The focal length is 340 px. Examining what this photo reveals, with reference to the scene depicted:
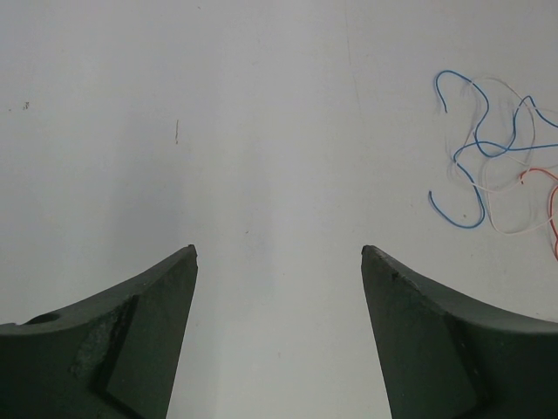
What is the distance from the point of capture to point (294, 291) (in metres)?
0.34

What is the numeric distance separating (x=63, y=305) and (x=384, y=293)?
29.5cm

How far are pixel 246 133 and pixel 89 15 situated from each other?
0.20 meters

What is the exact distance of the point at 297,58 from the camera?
38.4cm

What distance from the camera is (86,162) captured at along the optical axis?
31.9cm

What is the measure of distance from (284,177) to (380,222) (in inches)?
4.60

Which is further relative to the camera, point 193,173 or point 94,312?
point 193,173

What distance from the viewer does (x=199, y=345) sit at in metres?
0.32

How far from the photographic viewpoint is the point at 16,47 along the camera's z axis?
0.32 m

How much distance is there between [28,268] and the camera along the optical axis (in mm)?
296

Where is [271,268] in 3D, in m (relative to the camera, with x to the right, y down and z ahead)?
(-0.010, 0.056, 0.342)

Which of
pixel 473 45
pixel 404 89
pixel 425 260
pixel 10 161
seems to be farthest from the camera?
pixel 473 45

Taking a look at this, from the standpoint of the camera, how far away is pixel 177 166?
337mm

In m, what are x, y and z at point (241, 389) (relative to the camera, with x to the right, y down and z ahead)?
(-0.039, 0.167, 0.319)

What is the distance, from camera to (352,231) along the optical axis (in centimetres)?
36.6

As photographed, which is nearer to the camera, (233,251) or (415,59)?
(233,251)

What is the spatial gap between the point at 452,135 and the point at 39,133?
1.458 feet

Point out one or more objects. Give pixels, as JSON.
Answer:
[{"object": "thin whitish cable", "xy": [509, 233]}]
